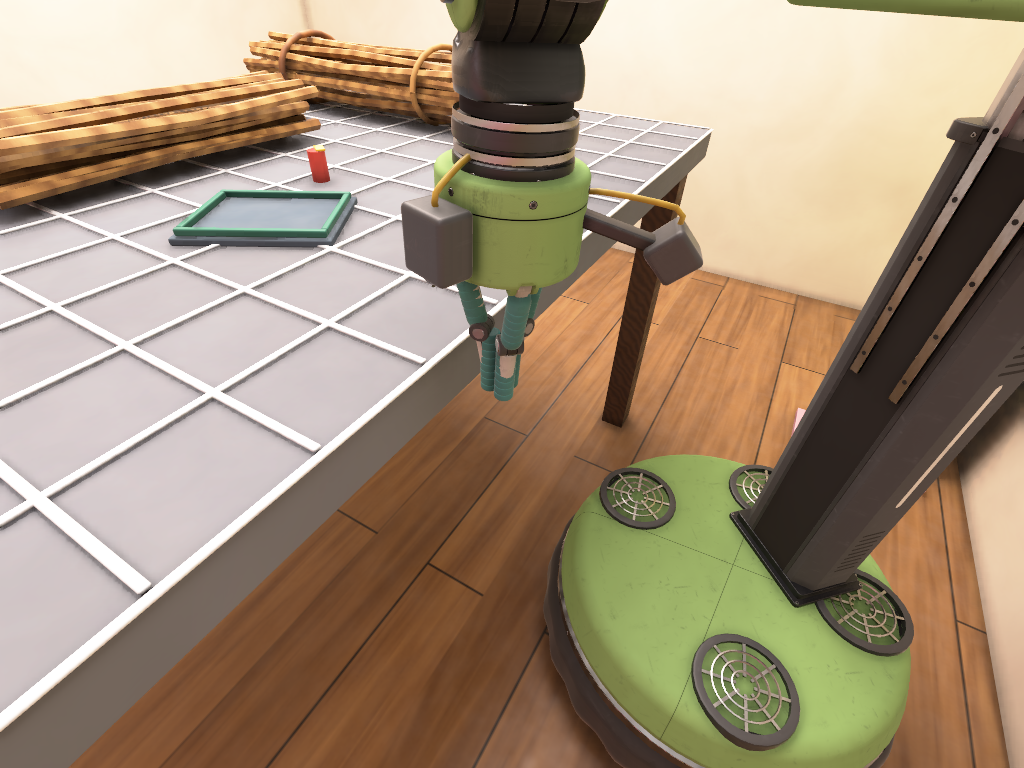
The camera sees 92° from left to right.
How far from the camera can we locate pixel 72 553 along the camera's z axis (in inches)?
9.24

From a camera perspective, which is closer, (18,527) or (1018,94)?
(18,527)

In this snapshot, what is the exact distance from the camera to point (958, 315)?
484mm

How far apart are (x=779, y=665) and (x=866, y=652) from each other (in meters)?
0.14

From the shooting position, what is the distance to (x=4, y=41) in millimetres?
1630

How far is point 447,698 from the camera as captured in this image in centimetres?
85.6

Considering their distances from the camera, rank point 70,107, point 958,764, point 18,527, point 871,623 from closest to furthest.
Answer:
point 18,527, point 70,107, point 871,623, point 958,764

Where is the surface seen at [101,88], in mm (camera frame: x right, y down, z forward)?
(-1568, -1129, 1885)

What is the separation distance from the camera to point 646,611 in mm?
742

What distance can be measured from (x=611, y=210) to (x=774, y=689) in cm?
66.9

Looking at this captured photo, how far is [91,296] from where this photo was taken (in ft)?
1.36

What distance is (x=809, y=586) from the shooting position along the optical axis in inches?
29.60

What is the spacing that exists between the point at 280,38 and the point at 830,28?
5.334 ft

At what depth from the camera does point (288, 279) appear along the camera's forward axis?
448mm

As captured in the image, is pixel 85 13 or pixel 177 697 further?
pixel 85 13

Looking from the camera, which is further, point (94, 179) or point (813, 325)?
point (813, 325)

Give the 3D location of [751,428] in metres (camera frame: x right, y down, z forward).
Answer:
(0.681, 0.126, 1.403)

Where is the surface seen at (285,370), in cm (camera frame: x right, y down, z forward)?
(-15.9, -0.9, 34.7)

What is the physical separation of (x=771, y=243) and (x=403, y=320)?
6.554 ft

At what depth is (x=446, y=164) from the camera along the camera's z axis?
0.25 metres

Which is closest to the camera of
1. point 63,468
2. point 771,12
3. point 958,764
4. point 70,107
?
point 63,468

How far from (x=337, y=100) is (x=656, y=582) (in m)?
1.04

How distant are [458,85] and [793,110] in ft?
6.45
